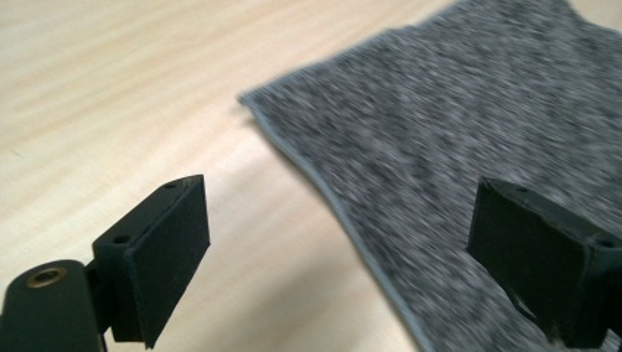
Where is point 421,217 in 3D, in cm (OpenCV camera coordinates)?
(5.8, 2.2, 16.8)

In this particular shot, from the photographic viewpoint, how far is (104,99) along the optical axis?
0.583 ft

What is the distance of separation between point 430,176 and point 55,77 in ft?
0.724

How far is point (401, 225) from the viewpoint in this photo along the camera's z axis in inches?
6.49

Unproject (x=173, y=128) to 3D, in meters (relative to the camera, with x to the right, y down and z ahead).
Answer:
(-0.076, -0.026, 0.175)

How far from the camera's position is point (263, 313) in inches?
5.60

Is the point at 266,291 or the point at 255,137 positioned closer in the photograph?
the point at 266,291

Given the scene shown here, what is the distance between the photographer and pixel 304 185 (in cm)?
16.9

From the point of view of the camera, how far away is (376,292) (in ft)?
0.495

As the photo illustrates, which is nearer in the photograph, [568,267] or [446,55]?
[568,267]

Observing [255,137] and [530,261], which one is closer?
[530,261]

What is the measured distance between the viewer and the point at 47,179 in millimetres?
156

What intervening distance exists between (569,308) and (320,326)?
0.328 feet

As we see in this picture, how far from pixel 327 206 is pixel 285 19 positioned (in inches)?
5.30

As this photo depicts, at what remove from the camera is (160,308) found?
0.072 meters

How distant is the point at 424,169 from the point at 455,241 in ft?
0.138

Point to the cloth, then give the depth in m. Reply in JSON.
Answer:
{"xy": [454, 116], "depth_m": 0.197}

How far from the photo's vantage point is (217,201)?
161mm
